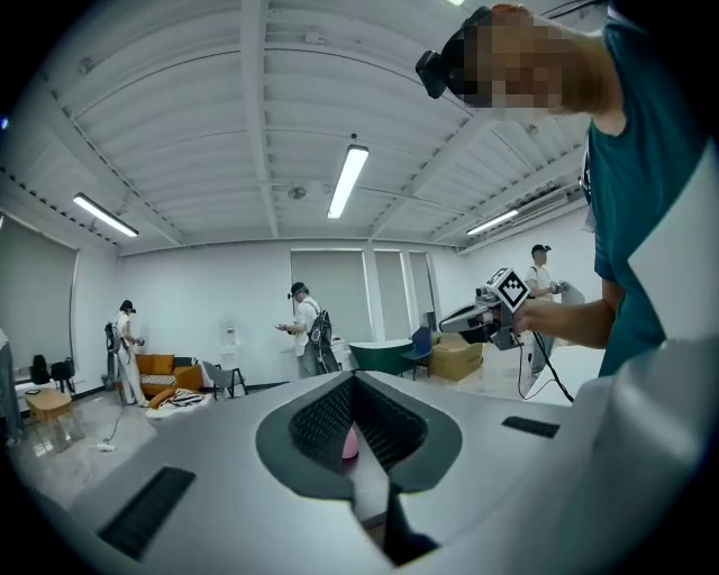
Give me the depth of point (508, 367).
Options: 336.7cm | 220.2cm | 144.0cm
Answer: 220.2cm
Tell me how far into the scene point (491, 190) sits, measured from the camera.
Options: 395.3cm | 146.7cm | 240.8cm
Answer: 240.8cm
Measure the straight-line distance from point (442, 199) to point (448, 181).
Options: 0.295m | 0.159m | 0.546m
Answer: 0.546m
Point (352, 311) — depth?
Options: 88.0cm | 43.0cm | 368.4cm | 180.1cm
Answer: 368.4cm
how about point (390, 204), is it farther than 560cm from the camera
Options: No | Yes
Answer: No
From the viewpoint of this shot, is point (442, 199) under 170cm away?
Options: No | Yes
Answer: No
